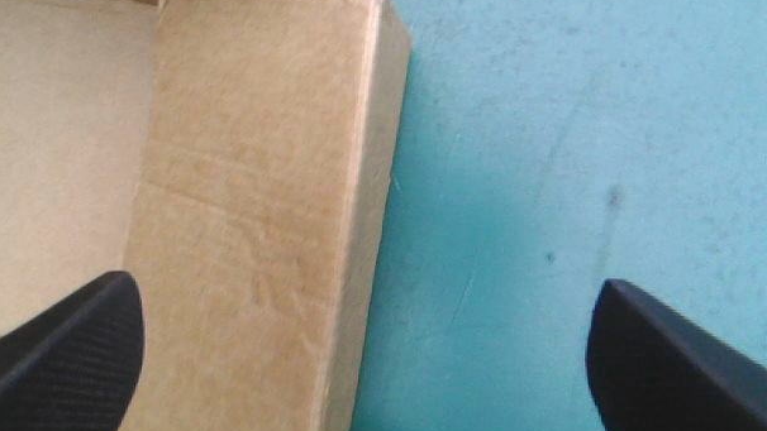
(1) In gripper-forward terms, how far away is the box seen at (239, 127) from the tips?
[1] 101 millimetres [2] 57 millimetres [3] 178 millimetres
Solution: [1]
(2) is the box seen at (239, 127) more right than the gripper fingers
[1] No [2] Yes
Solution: [1]
